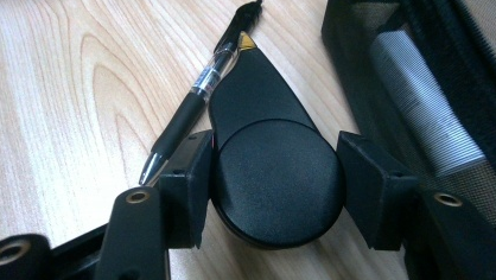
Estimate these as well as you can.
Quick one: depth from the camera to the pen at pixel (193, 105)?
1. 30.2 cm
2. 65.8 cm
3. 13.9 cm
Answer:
3
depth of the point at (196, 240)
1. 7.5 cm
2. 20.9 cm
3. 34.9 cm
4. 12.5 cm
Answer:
1
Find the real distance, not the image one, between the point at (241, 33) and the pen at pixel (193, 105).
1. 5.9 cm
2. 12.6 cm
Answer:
1
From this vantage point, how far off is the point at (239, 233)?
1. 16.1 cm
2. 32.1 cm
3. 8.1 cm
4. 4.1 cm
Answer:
3
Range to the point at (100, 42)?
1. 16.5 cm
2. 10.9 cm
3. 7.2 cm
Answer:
1
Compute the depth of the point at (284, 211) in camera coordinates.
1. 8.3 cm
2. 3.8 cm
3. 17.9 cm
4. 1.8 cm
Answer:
1
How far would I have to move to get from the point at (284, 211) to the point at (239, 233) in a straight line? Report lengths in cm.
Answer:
1.6 cm
